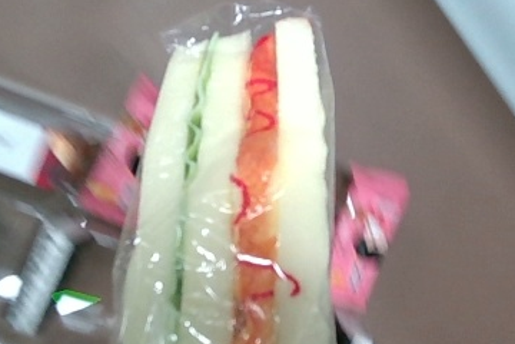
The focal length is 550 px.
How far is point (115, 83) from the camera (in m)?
0.52
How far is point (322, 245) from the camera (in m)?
0.13
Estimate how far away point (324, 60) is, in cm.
16.6
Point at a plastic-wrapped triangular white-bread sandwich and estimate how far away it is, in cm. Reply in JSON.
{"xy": [228, 327], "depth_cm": 12.2}
